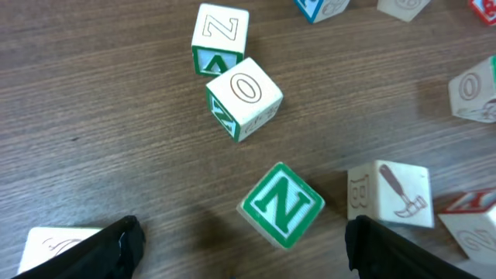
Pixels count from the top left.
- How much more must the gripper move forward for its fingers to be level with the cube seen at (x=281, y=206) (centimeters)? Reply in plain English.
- The forward offset of the cube seen at (x=281, y=206) from the gripper's fingertips along the approach axis is 2 cm.
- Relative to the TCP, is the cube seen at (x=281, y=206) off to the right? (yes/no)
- yes
